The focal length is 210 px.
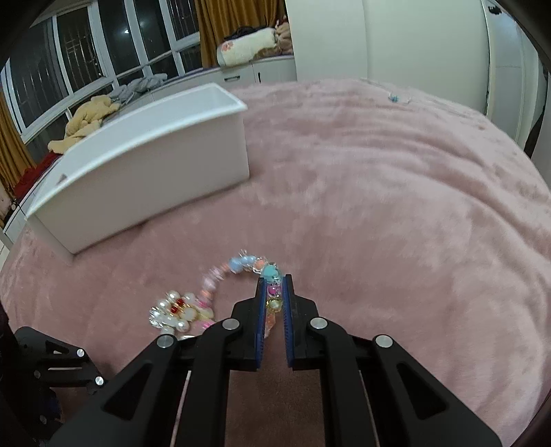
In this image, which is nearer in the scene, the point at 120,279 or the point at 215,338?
the point at 215,338

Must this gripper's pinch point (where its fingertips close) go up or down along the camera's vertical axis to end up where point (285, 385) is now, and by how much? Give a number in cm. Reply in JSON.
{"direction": "down", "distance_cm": 6.5}

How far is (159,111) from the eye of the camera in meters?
0.26

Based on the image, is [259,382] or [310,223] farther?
[310,223]

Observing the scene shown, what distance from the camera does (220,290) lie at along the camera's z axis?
16.0 centimetres

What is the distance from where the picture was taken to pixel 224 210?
0.700 feet

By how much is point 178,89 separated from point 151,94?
35.3 centimetres

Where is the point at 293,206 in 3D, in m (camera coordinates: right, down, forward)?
(0.018, -0.022, 0.203)

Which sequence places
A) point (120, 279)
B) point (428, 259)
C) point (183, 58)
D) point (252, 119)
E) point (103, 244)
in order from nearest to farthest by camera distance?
1. point (428, 259)
2. point (120, 279)
3. point (103, 244)
4. point (252, 119)
5. point (183, 58)

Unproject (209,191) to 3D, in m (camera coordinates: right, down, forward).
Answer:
(-0.077, -0.044, 0.236)

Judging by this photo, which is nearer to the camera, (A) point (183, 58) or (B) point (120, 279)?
(B) point (120, 279)

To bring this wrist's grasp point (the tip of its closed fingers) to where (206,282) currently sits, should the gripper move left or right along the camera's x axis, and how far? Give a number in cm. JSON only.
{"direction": "left", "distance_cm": 5.8}

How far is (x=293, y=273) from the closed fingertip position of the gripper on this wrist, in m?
0.03

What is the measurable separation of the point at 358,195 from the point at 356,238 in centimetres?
5.4

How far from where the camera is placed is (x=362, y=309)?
13.1 centimetres

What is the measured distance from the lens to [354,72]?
2.731 ft

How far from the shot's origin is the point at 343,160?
241 millimetres

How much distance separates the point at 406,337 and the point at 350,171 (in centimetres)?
18.1

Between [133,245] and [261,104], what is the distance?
381 mm

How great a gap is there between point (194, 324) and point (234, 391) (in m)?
0.06

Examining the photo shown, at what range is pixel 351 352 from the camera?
6.2cm

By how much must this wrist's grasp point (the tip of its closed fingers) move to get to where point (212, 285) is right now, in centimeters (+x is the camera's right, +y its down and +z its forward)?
(-5.2, 1.0, 3.3)

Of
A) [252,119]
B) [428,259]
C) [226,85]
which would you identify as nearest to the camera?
[428,259]

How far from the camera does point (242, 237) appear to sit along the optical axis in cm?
18.8

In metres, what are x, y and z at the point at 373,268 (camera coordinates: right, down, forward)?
(0.075, 0.030, 0.148)

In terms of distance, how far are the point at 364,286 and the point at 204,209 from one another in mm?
174

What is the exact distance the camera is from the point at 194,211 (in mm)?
221
